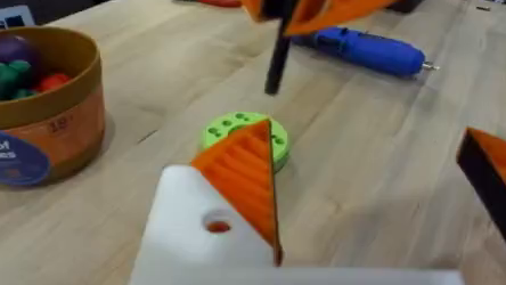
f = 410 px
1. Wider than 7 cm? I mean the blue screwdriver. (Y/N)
N
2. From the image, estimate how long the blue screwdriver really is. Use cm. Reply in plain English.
I make the blue screwdriver about 19.9 cm.
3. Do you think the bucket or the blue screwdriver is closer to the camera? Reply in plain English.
The bucket, I think.
